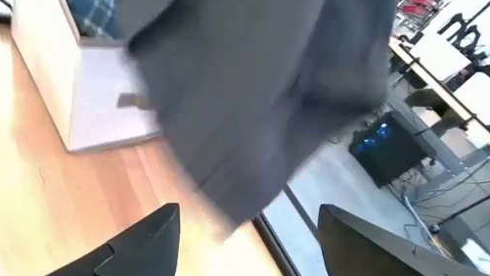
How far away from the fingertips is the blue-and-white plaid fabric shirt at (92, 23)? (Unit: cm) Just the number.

38.9

